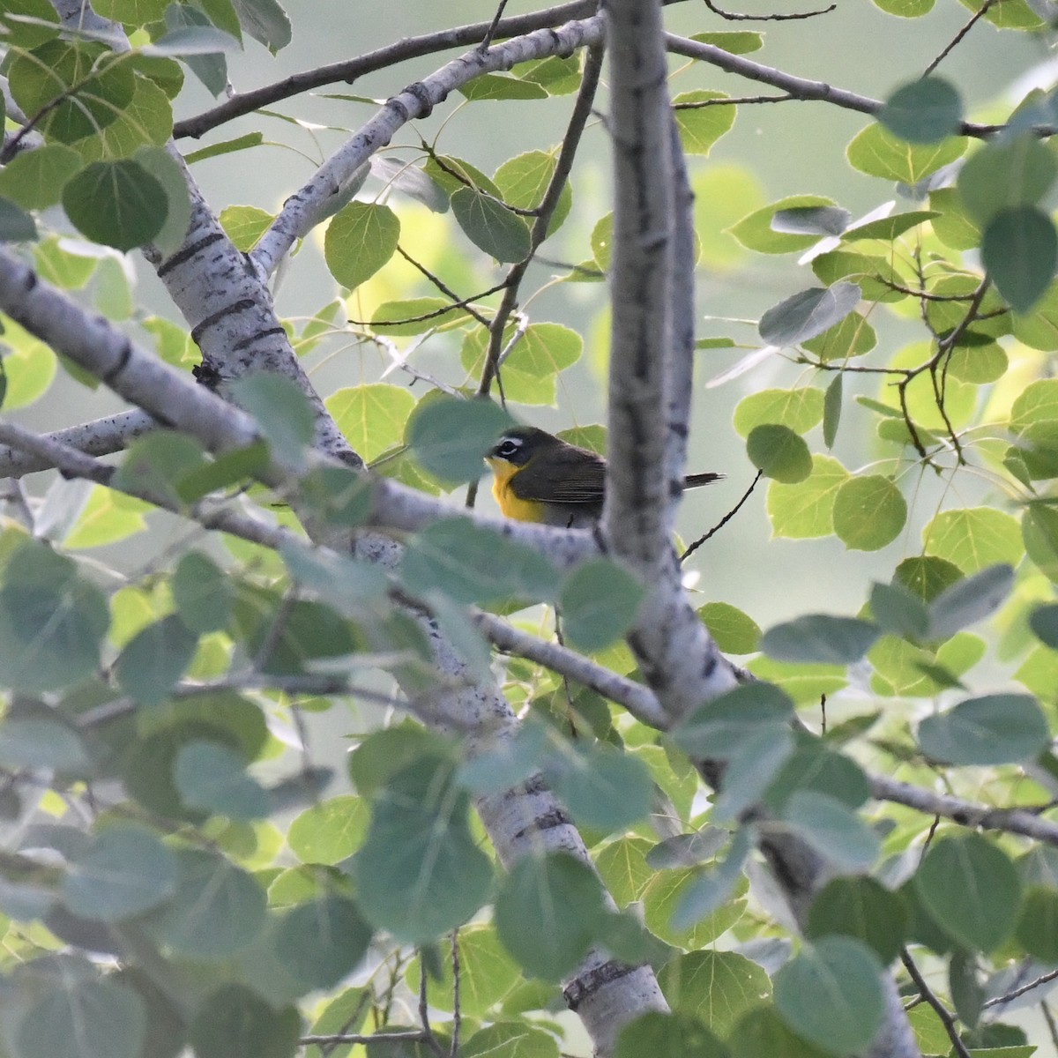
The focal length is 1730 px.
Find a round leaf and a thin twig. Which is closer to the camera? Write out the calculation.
Round leaf: pixel (986, 731), depth ≈ 78.0 cm
Thin twig: pixel (544, 212), depth ≈ 122.1 cm
Comparison: 78.0 < 122.1
Closer: round leaf
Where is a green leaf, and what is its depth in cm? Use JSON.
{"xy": [421, 855], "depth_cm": 74.2}
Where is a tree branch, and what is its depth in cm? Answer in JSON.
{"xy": [396, 120], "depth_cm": 117.2}
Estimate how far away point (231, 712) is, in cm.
80.0
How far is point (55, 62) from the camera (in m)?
1.009
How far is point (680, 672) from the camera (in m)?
0.882
